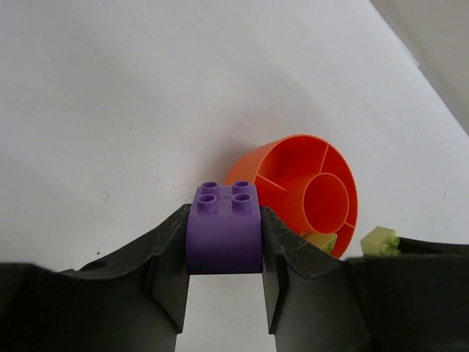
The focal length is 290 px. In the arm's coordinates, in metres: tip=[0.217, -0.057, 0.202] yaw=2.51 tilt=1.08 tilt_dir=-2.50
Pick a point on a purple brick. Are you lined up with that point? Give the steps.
Purple brick: at (223, 236)
Where the gripper would land if lowered vertically: (225, 211)
Gap right in the picture ≈ -0.015 m
Gap up in the picture ≈ -0.011 m
Picture right, in the arm's axes = (cos(yaw), sin(yaw)) = (cos(2.51), sin(2.51)) = (-0.807, 0.590)
Picture up, in the arm's axes = (-sin(yaw), cos(yaw)) = (-0.590, -0.807)
Move = gap right · picture right + gap up · picture up = -0.015 · (-0.807, 0.590) + (-0.011) · (-0.590, -0.807) = (0.019, 0.000) m
New position = tip + move = (0.217, -0.057) + (0.019, 0.000) = (0.236, -0.057) m
Length of the move = √(0.019² + 0.000²) = 0.019 m
Lined up (within 0.02 m)? 0.019 < 0.02, so yes
